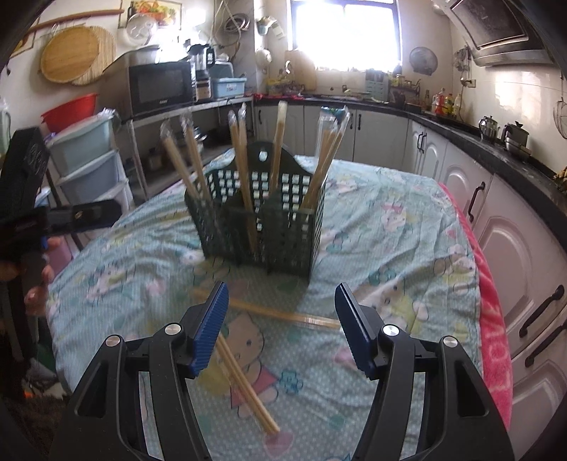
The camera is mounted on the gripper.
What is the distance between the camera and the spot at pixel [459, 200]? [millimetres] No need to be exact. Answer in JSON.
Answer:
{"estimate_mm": 539}
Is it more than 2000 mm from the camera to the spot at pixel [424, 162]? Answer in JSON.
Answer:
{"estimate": false}
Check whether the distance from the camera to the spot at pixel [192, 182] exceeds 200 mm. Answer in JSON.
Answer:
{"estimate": true}
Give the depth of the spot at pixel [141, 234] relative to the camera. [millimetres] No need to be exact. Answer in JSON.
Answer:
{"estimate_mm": 388}
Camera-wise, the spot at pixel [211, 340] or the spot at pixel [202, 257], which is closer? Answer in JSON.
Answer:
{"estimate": "spot at pixel [211, 340]"}
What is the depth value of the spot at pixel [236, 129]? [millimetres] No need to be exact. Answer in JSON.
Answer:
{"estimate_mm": 256}
